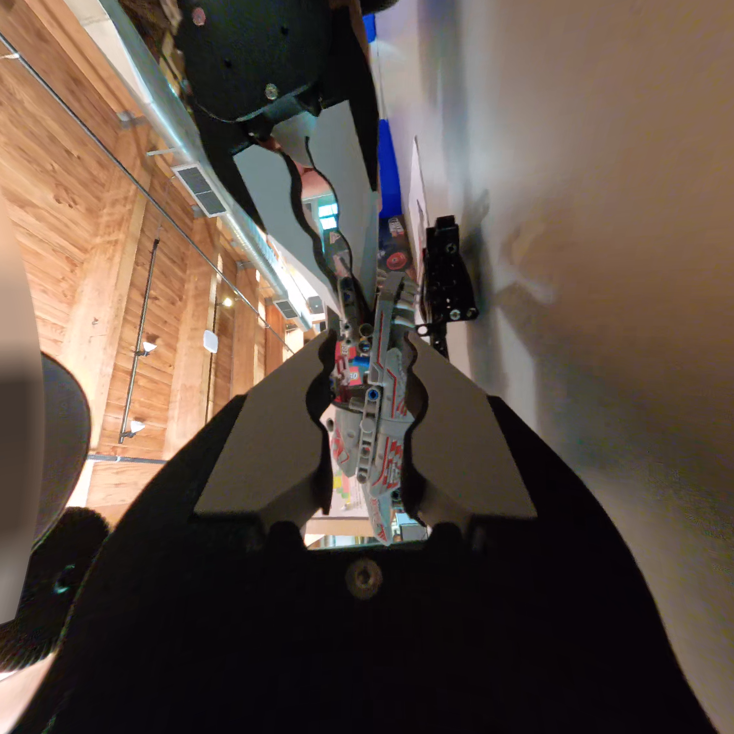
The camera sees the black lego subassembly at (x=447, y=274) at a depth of 6.0 in.
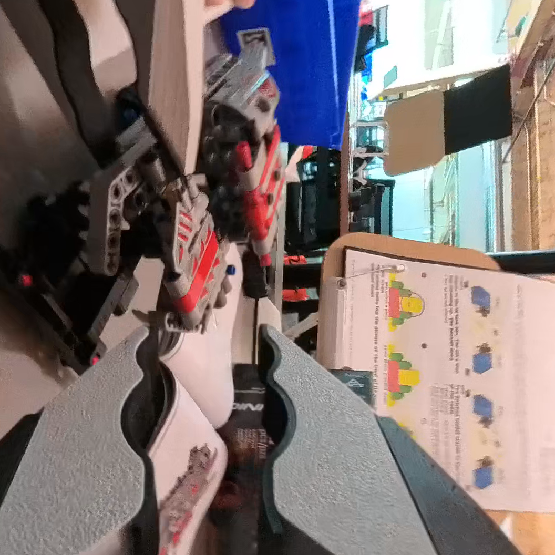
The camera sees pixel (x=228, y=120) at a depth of 7.0 in.
